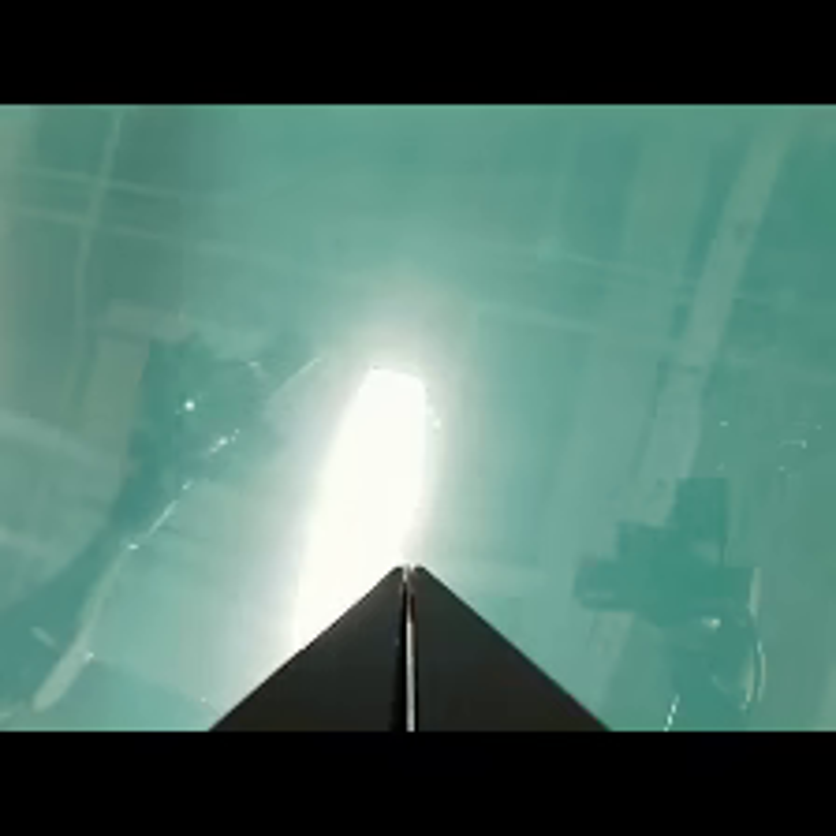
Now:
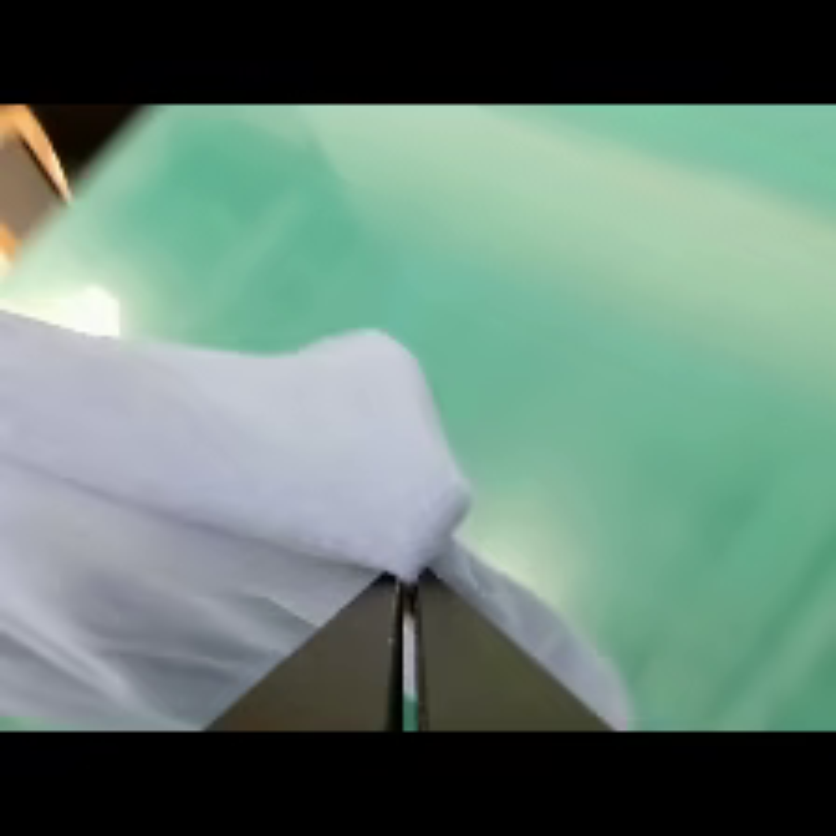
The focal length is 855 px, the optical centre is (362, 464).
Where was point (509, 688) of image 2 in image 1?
on the gripper
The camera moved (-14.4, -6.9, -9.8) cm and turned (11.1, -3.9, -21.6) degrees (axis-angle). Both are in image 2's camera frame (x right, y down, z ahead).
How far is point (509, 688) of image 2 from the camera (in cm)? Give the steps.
In image 1: it moves with the camera, so can't triangulate
Depth by eye ≈ 11.6 cm
